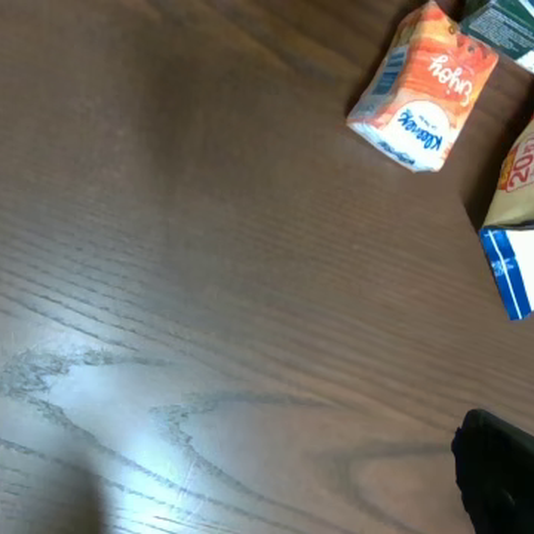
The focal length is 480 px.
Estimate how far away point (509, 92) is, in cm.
29.0
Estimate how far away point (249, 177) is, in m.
0.274
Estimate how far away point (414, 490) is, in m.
0.322
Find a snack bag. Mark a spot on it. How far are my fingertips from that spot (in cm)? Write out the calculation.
Where the fingertips would meet: pixel (214, 438), depth: about 9.5 cm
Snack bag: pixel (410, 113), depth: about 24.6 cm
Forward = object depth - fingertip depth = 24.6 - 9.5 = 15.1 cm
Right of the fingertips: about 9.9 cm
Down from the fingertips: about -11.3 cm
Total distance = sqrt(forward^2 + right^2 + down^2) = sqrt(15.1^2 + 9.9^2 + (-11.3)^2) = 21.3 cm
